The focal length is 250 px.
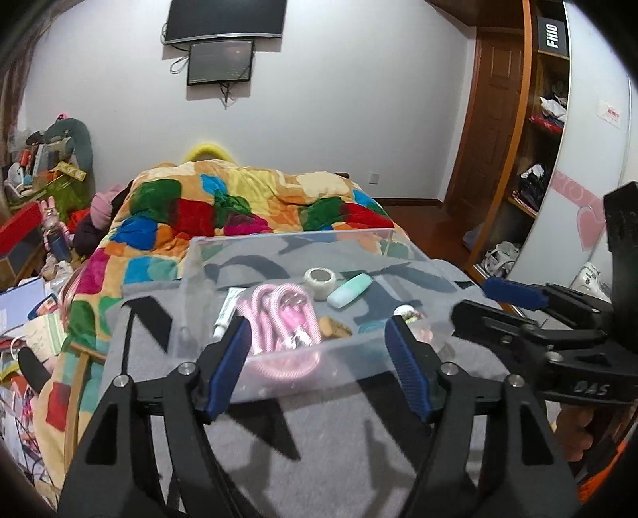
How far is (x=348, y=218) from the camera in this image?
70.9 centimetres

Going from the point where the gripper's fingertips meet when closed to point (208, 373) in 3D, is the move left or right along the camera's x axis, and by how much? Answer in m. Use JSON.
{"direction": "left", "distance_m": 0.037}

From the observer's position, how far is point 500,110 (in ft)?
4.38

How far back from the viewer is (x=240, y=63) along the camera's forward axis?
1.06 m

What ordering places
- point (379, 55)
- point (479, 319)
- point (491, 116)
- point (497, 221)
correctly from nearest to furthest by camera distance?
point (479, 319), point (497, 221), point (379, 55), point (491, 116)

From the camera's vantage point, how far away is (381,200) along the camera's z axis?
2129mm

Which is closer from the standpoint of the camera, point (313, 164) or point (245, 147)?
point (245, 147)

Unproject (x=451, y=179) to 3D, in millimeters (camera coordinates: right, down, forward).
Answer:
(1310, -776, 2091)

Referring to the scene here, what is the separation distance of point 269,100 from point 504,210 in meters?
1.62

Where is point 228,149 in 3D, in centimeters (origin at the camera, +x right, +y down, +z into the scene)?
(-60.9, -72.8, 144.6)

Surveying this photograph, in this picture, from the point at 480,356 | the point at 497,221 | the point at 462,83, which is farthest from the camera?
the point at 462,83

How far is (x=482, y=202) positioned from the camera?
1763 mm

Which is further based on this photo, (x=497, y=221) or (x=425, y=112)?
(x=425, y=112)

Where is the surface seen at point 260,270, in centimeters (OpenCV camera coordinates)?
(-7.0, 1.5, 29.0)

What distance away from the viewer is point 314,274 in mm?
301

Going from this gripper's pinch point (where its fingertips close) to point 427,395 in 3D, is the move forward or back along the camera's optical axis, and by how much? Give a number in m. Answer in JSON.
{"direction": "back", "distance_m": 0.067}

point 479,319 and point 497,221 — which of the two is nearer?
point 479,319

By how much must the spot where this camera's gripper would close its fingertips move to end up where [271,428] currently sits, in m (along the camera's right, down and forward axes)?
(-0.038, 0.101, 0.028)

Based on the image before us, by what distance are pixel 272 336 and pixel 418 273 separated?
182 millimetres

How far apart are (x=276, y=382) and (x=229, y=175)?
748 mm

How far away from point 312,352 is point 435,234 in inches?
76.39

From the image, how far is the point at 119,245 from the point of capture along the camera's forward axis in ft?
1.49

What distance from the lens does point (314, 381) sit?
0.18 metres

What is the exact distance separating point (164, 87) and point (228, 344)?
170.9 centimetres

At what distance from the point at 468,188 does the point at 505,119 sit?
0.77 metres

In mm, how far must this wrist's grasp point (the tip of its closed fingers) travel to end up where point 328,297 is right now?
160

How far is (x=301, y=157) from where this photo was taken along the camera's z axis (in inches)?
65.69
